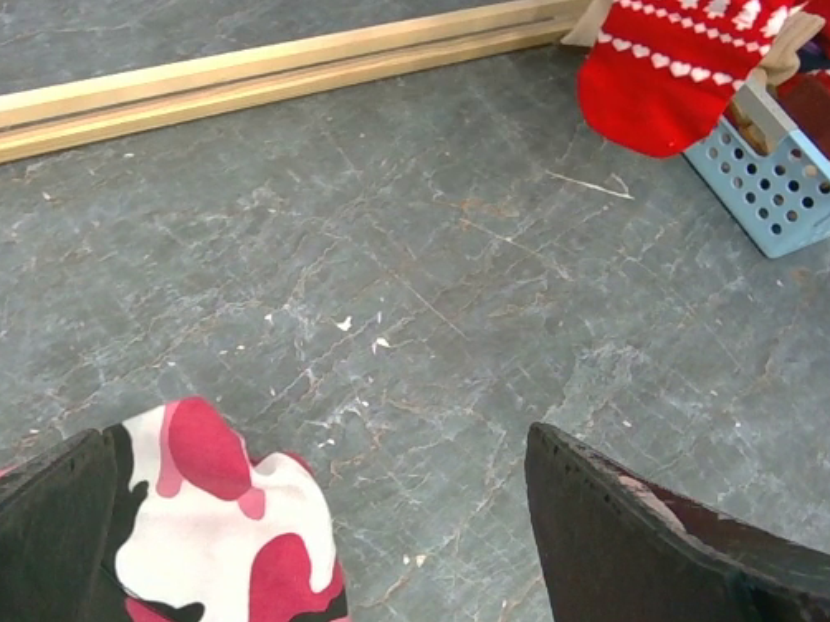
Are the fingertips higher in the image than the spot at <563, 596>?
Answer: Yep.
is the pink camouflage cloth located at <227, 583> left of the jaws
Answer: Yep.
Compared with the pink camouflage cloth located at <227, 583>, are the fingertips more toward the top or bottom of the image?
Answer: Top.
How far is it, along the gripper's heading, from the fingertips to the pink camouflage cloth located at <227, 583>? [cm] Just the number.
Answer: 4.4
